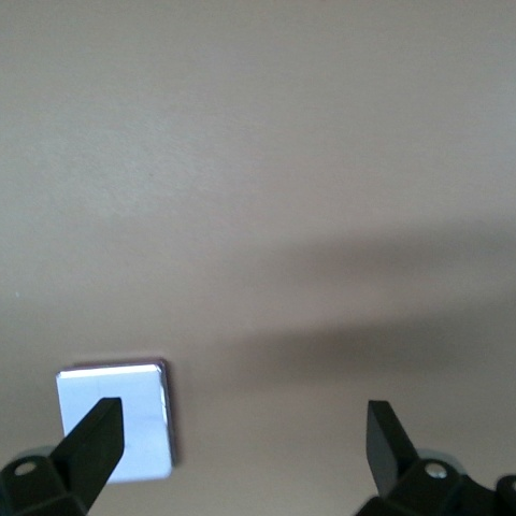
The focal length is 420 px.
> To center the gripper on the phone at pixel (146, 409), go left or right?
left
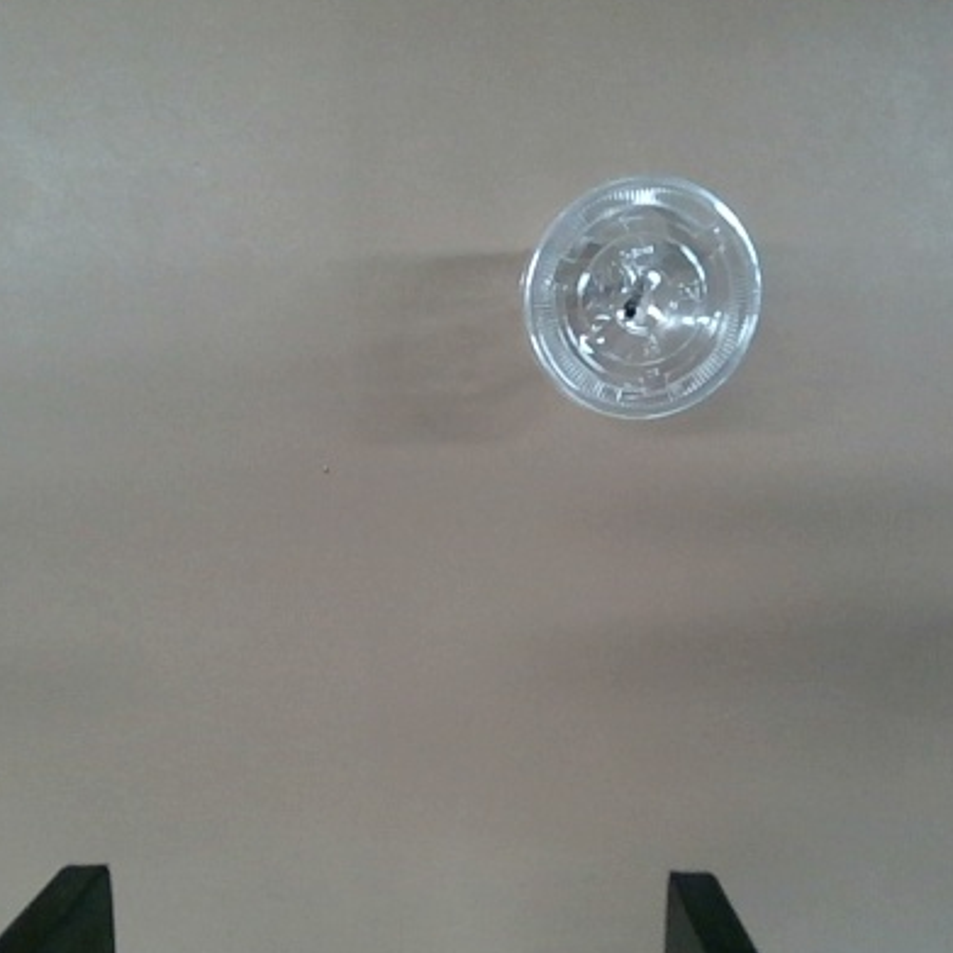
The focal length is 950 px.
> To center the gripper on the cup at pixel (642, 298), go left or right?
right
